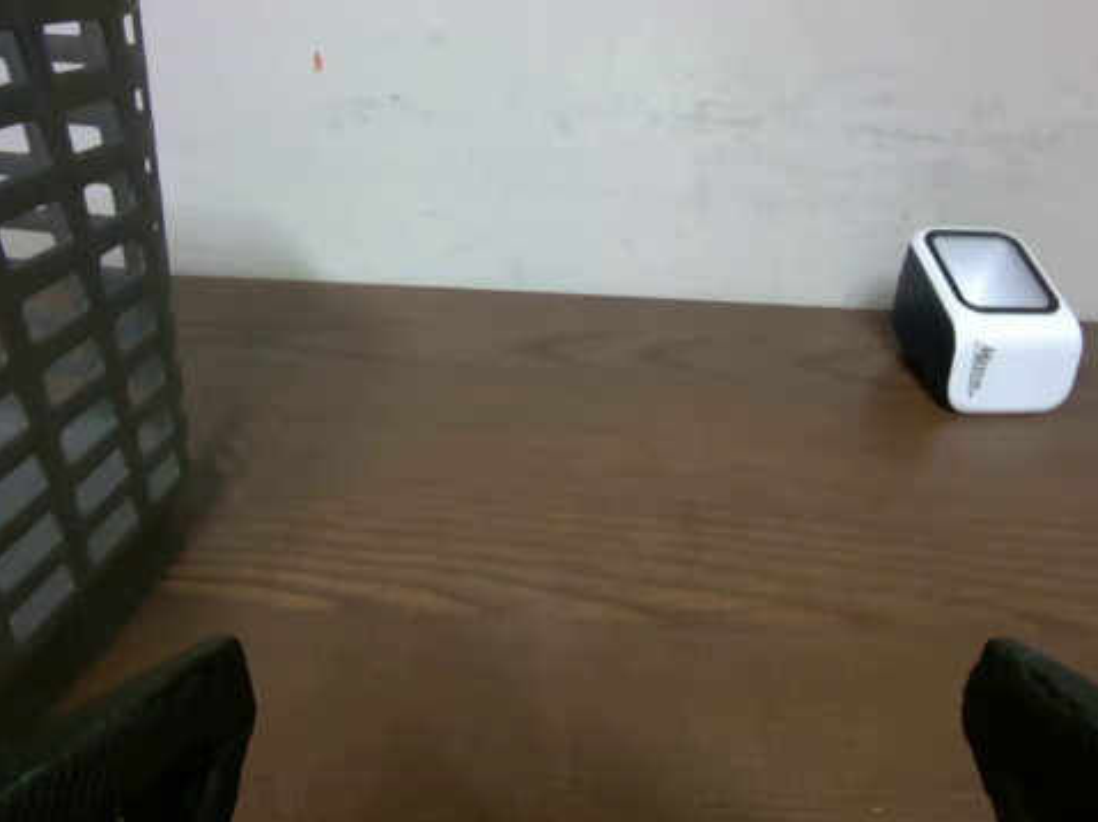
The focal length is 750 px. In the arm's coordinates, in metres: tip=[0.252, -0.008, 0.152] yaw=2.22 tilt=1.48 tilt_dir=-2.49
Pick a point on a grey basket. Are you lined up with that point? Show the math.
Grey basket: pixel (28, 437)
Going straight down, the gripper lands: below the image
Offset right in the image ≈ -0.174 m
Offset up in the image ≈ 0.125 m
Image right, in the arm's axes = (cos(yaw), sin(yaw)) = (cos(2.22), sin(2.22)) = (-0.605, 0.797)
Image up, in the arm's axes = (-sin(yaw), cos(yaw)) = (-0.797, -0.605)
Move = offset right × image right + offset up × image up = -0.174 × (-0.605, 0.797) + 0.125 × (-0.797, -0.605) = (0.006, -0.214) m
Goal = tip + move = (0.252, -0.008) + (0.006, -0.214) = (0.258, -0.222) m
Length of the move = √(0.006² + (-0.214)²) = 0.214 m
Lined up (within 0.02 m)? 0.214 ≥ 0.02, so no
